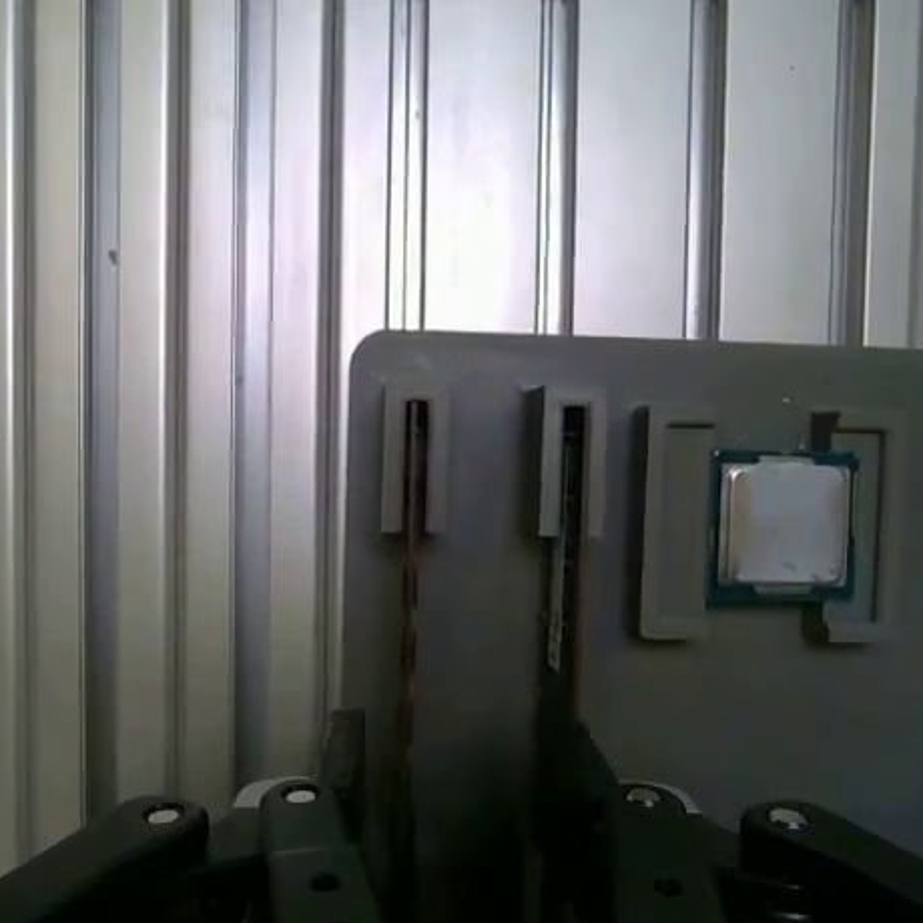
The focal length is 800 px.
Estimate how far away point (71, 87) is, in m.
0.202
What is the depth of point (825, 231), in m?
0.207
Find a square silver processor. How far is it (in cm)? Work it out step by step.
Position in the image: (787, 506)
Opposite edges: (781, 591), (787, 459)
Size in pixels = √((787 − 781)² + (591 − 459)²) = 132 px
Real size ≈ 3.2 cm
Depth = focal length × real size / size in pixels = 800 × 3.2 / 132 = 19.4 cm
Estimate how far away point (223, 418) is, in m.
0.206
